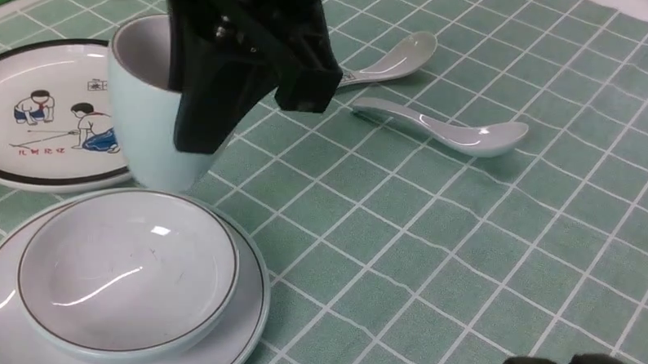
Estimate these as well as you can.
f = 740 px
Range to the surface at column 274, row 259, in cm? About 50.5cm.
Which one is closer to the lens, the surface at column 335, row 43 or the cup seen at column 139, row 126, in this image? The cup seen at column 139, row 126.
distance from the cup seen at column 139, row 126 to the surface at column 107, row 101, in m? About 0.252m.
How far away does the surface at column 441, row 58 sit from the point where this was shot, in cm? About 71.6cm.
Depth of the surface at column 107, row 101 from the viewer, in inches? About 23.8in.
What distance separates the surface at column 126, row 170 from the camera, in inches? About 20.7in.
